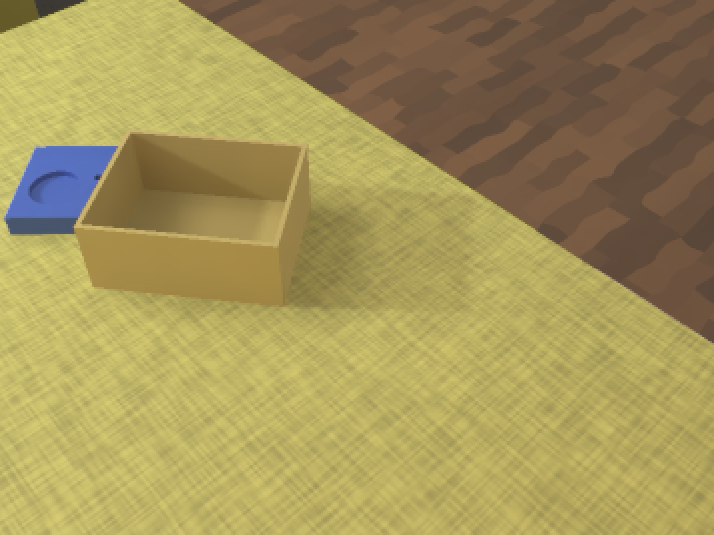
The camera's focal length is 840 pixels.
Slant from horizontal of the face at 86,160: 0 deg
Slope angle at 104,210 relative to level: 90 deg
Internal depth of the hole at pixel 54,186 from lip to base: 0.5 centimetres
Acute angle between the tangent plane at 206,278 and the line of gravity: 0 deg
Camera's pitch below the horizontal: 47 deg
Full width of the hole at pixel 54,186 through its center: 3.4 centimetres
